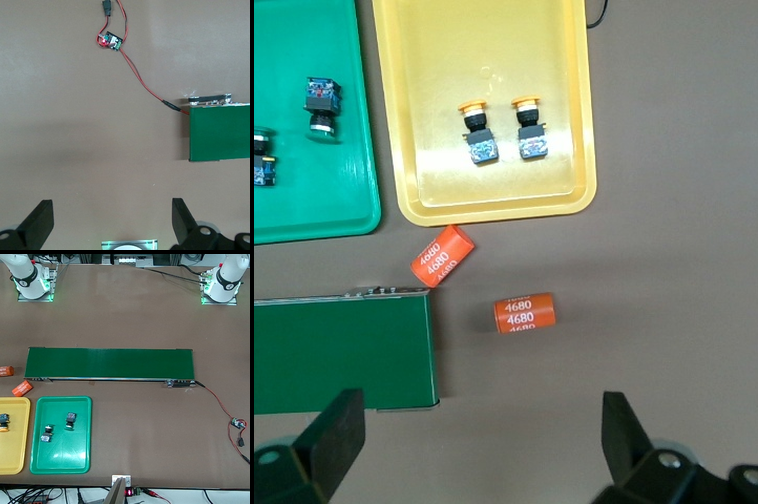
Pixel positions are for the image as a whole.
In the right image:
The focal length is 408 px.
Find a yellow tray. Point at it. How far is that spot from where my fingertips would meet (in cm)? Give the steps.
Where the fingertips would meet: pixel (487, 401), depth ≈ 16.4 cm
Yellow tray: pixel (490, 204), depth ≈ 56.2 cm
Forward = object depth − fingertip depth = 56.2 − 16.4 = 39.8 cm
Right of the fingertips ≈ -2.1 cm
Down from the fingertips ≈ -12.8 cm
Distance = √(forward² + right² + down²) = √(39.8² + (-2.1)² + (-12.8)²) = 41.9 cm
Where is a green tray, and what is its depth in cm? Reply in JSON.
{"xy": [280, 219], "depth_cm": 57.0}
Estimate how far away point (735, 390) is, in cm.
59.7
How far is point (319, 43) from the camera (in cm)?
53.9
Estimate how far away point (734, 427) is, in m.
0.605
